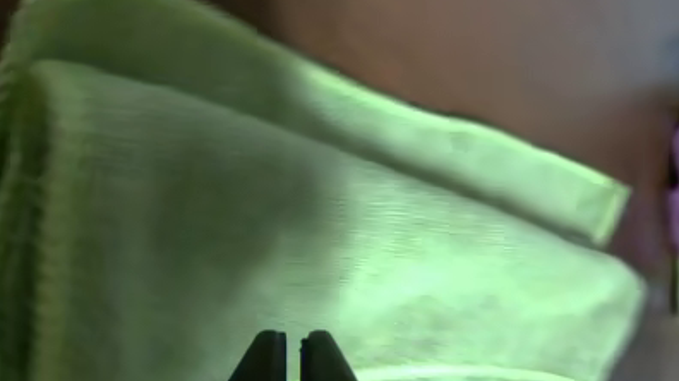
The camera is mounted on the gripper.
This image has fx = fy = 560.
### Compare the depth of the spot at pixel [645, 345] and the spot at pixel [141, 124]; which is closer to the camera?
The spot at pixel [141, 124].

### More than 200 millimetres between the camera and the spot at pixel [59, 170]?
No.

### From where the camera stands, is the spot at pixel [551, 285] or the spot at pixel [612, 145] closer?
The spot at pixel [551, 285].

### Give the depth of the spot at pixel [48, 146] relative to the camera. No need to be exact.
87 millimetres.

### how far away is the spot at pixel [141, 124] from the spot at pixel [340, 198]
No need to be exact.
55 millimetres.

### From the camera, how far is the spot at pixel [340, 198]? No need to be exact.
134 millimetres.

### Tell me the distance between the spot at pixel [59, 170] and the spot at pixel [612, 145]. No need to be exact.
346 millimetres.

